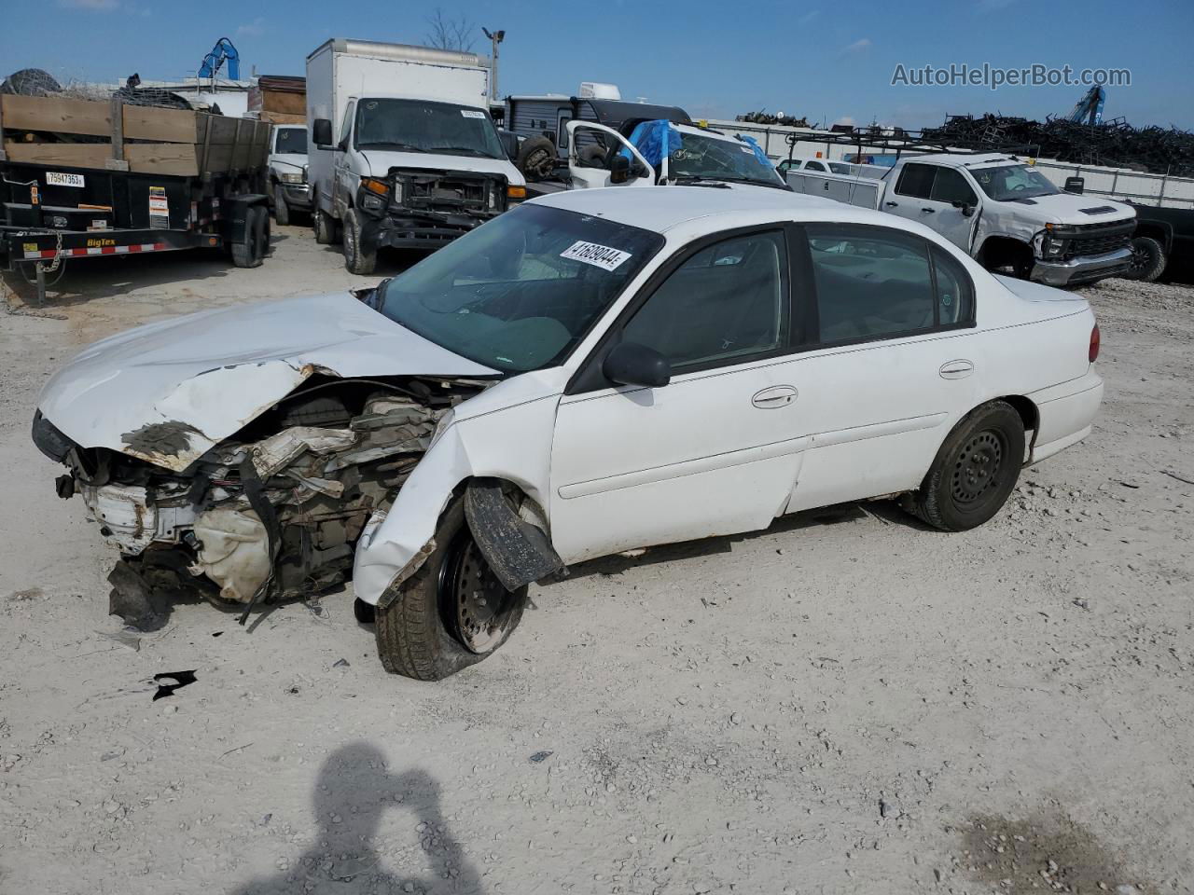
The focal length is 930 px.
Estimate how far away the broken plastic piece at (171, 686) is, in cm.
336.7
